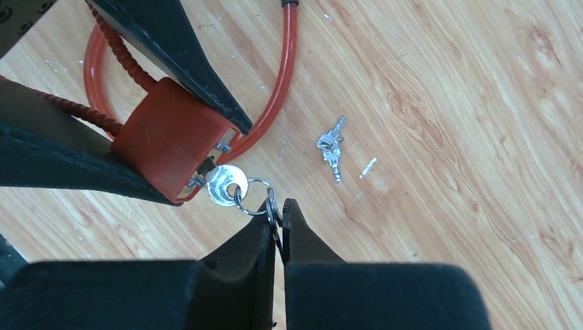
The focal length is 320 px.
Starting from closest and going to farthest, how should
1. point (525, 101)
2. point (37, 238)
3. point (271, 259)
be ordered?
point (271, 259), point (37, 238), point (525, 101)

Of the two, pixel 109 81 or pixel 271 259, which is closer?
pixel 271 259

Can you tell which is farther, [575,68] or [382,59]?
[575,68]

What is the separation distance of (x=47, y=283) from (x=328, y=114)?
30.0 cm

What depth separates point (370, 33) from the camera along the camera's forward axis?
0.326 m

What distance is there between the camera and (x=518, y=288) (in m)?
0.362

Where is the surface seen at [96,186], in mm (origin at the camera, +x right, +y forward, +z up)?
(-58, 95, -6)

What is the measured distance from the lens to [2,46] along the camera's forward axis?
0.348 ft

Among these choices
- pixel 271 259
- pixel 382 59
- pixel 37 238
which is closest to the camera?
pixel 271 259

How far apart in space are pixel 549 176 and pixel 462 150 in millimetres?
122

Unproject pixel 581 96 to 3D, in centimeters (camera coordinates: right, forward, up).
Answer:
(34.7, 37.3, 8.2)

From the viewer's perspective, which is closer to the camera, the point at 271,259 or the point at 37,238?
the point at 271,259

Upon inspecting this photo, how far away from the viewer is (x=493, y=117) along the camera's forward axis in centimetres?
35.3

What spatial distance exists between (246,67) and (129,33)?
0.762ft

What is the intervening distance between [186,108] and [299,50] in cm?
23.0

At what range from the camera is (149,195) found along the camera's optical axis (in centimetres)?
11.1

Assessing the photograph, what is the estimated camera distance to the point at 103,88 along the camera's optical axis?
0.931ft

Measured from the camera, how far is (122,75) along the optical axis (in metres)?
0.286

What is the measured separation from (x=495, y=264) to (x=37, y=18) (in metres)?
0.436

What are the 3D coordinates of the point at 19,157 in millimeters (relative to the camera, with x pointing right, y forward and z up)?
(-64, 76, 2)

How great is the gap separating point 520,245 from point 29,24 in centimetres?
45.7

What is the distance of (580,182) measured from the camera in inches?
14.77

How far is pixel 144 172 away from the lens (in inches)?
4.18
